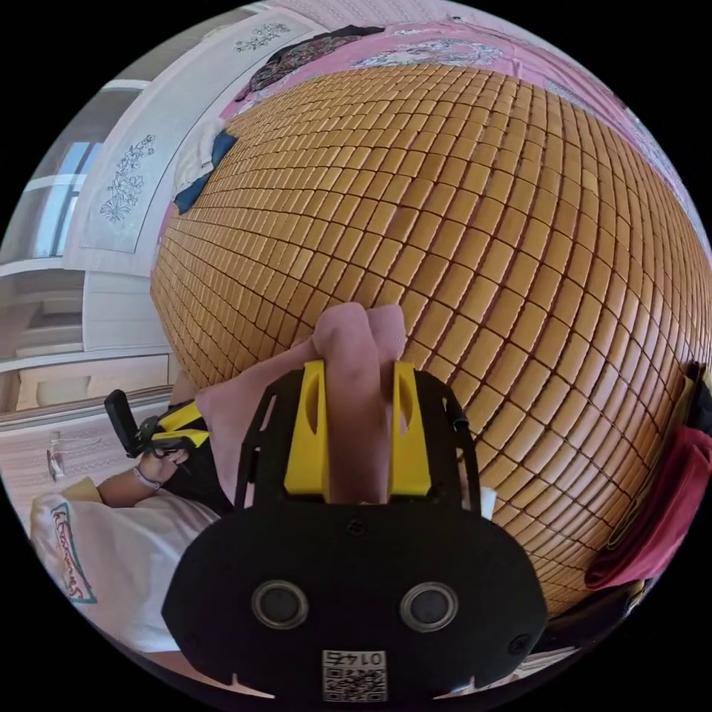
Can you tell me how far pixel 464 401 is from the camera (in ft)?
0.462

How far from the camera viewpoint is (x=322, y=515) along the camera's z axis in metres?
0.046

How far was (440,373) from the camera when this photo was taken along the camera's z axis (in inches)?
5.89

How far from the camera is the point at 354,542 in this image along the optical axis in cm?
4.0
